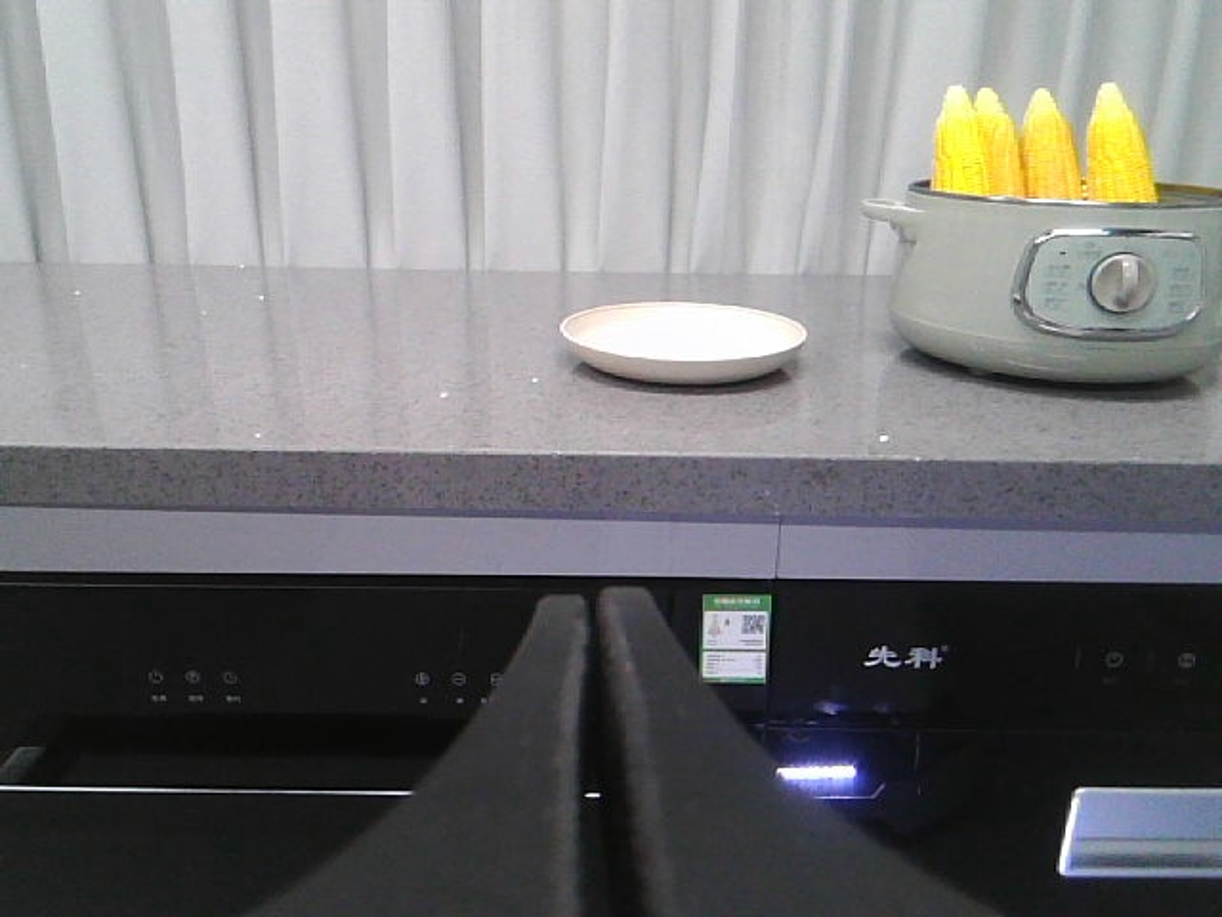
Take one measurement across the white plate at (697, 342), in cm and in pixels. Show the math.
Real span ≈ 18.3 cm
Endpoints: (568, 342), (802, 342)
Span in the image = 802 - 568 = 234 px
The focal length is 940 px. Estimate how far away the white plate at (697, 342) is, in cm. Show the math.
Depth = focal length · real span / span in the image = 940 · 18.3 / 234 = 73.5 cm
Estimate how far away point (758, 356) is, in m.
0.679
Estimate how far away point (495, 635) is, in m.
0.620
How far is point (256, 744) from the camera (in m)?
0.647
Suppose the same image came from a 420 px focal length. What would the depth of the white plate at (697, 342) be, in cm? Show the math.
Depth = focal length · real span / span in the image = 420 · 18.3 / 234 = 32.8 cm
